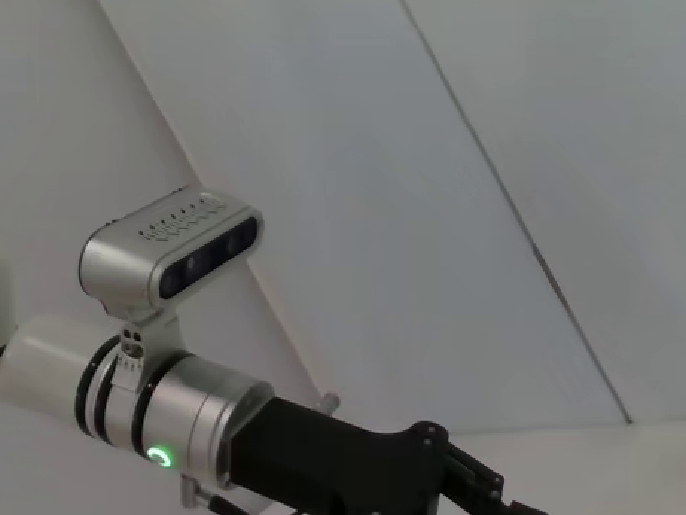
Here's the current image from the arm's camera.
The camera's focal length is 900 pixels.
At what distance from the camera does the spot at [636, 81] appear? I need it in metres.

0.616 metres

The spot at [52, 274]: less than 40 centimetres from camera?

no

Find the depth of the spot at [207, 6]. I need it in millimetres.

855 millimetres

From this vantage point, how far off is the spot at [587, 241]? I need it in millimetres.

704 millimetres

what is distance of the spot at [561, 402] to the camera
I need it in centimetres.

80.6 centimetres

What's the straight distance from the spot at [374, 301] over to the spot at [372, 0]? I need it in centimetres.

30.8 centimetres

